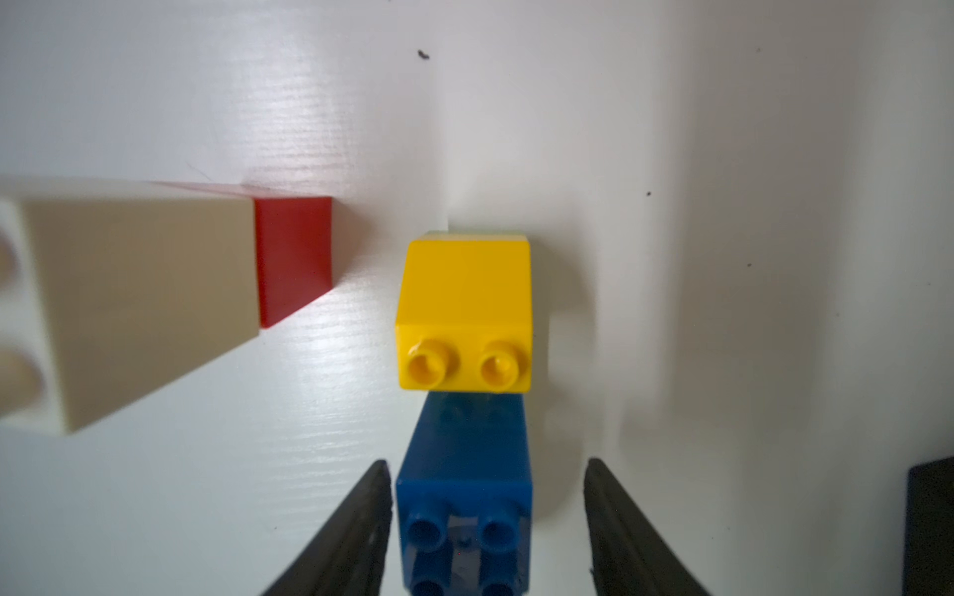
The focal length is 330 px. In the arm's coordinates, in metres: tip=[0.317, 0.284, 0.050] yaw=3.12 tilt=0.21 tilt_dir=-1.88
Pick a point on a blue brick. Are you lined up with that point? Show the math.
Blue brick: pixel (465, 487)
Spot straight below the gripper: (497, 487)
Gap right in the picture ≈ -0.009 m
Gap up in the picture ≈ 0.018 m
Picture right, in the arm's axes = (cos(yaw), sin(yaw)) = (cos(3.12), sin(3.12)) = (-1.000, 0.022)
Picture up, in the arm's axes = (-sin(yaw), cos(yaw)) = (-0.022, -1.000)
Move = gap right × picture right + gap up × picture up = -0.009 × (-1.000, 0.022) + 0.018 × (-0.022, -1.000) = (0.009, -0.018) m
Goal = tip + move = (0.317, 0.284) + (0.009, -0.018) = (0.326, 0.266) m
Length of the move = √(0.009² + (-0.018)²) = 0.02012 m
Lined up (within 0.02 m)? 0.02012 ≥ 0.02, so no
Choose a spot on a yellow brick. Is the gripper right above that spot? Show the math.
Yellow brick: pixel (465, 313)
Spot straight below the gripper: (497, 487)
Gap right in the picture ≈ -0.009 m
Gap up in the picture ≈ 0.049 m
Picture right, in the arm's axes = (cos(yaw), sin(yaw)) = (cos(3.12), sin(3.12)) = (-1.000, 0.022)
Picture up, in the arm's axes = (-sin(yaw), cos(yaw)) = (-0.022, -1.000)
Move = gap right × picture right + gap up × picture up = -0.009 × (-1.000, 0.022) + 0.049 × (-0.022, -1.000) = (0.008, -0.049) m
Goal = tip + move = (0.317, 0.284) + (0.008, -0.049) = (0.325, 0.235) m
Length of the move = √(0.008² + (-0.049)²) = 0.050 m
Lined up (within 0.02 m)? 0.050 ≥ 0.02, so no
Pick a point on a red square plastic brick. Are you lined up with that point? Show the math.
Red square plastic brick: pixel (293, 222)
Spot straight below the gripper: (497, 487)
Gap right in the picture ≈ -0.056 m
Gap up in the picture ≈ 0.067 m
Picture right, in the arm's axes = (cos(yaw), sin(yaw)) = (cos(3.12), sin(3.12)) = (-1.000, 0.022)
Picture up, in the arm's axes = (-sin(yaw), cos(yaw)) = (-0.022, -1.000)
Move = gap right × picture right + gap up × picture up = -0.056 × (-1.000, 0.022) + 0.067 × (-0.022, -1.000) = (0.055, -0.068) m
Goal = tip + move = (0.317, 0.284) + (0.055, -0.068) = (0.372, 0.216) m
Length of the move = √(0.055² + (-0.068)²) = 0.087 m
Lined up (within 0.02 m)? 0.087 ≥ 0.02, so no
